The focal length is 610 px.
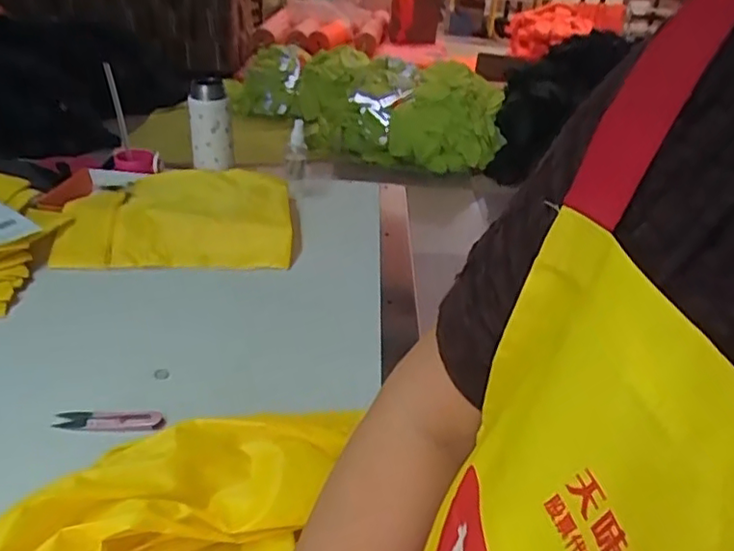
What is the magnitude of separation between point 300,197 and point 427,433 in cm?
80.2

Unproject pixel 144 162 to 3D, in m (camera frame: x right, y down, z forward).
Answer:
(-0.388, -0.198, 1.068)

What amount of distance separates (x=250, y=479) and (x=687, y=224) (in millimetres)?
363

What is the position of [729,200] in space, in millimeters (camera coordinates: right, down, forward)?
(113, -23, 190)

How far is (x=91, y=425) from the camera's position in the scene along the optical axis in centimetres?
58.8

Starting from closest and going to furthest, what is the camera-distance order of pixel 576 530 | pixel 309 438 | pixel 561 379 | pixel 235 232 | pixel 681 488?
pixel 681 488, pixel 576 530, pixel 561 379, pixel 309 438, pixel 235 232

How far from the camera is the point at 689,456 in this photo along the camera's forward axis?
0.174 metres

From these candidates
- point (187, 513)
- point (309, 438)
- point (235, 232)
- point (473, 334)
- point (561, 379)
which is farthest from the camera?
point (235, 232)

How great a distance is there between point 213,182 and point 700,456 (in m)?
0.925

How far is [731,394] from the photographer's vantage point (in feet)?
0.564

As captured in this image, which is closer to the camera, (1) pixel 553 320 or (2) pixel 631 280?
(2) pixel 631 280

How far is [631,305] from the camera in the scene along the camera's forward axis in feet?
0.679

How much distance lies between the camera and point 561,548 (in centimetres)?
19.7

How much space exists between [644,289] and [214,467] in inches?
14.12

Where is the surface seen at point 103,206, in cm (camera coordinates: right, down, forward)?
(-40.1, -10.5, 92.9)

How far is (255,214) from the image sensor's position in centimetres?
92.3

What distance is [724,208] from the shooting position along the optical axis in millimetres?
191

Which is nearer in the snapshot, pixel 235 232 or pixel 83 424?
pixel 83 424

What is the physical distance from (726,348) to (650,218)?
0.180 feet

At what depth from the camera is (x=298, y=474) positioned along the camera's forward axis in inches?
18.45

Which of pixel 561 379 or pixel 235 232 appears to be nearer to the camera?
pixel 561 379

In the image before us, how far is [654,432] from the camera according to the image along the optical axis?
0.609ft

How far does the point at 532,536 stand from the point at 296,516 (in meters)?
0.281
